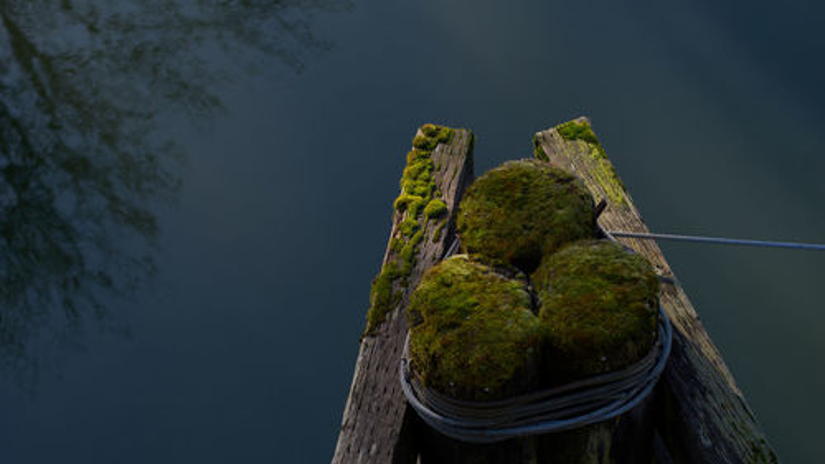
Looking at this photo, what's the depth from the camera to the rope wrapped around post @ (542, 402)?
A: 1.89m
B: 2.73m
A

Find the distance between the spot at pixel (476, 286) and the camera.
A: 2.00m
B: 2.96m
A

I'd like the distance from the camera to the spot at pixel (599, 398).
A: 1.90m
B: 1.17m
A

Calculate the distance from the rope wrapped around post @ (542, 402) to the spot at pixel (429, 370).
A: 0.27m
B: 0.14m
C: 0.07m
A

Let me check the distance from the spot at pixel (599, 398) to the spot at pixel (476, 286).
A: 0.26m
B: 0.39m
B

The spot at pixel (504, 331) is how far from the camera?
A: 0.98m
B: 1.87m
B

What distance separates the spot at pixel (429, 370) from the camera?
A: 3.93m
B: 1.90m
B

